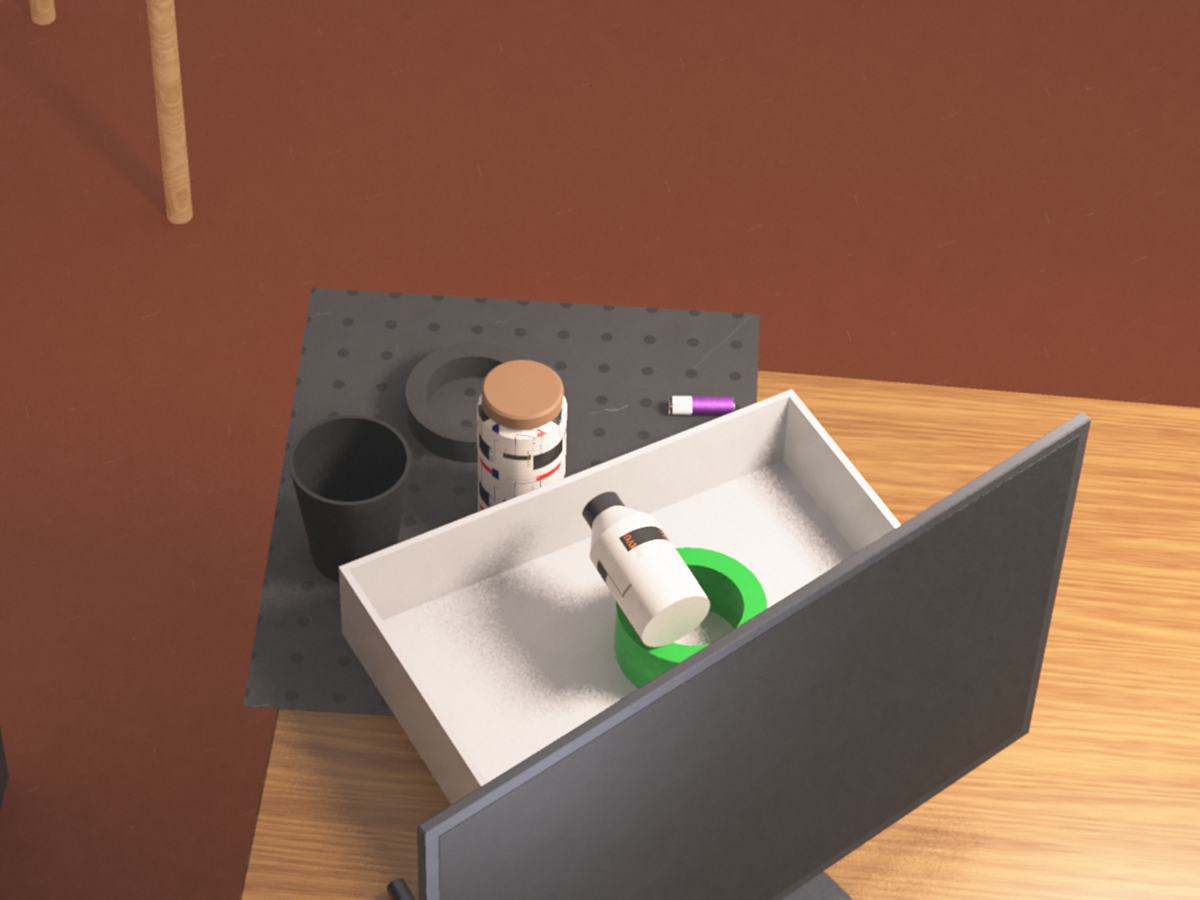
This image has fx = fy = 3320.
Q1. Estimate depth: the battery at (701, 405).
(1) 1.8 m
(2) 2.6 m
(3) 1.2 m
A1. (2)

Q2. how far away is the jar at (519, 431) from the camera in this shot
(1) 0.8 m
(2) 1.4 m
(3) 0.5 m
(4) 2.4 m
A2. (4)

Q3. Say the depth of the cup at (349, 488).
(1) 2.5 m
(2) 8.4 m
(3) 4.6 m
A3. (1)

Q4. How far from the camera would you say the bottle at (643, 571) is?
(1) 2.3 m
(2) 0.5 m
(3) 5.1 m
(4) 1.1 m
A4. (1)

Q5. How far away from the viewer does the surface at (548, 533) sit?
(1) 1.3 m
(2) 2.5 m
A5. (2)

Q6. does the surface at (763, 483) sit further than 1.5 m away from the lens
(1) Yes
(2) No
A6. (1)

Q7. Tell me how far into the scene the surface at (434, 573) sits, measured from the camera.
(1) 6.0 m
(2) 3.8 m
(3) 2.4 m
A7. (3)

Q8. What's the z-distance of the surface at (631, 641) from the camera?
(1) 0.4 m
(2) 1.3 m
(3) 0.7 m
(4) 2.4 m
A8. (4)

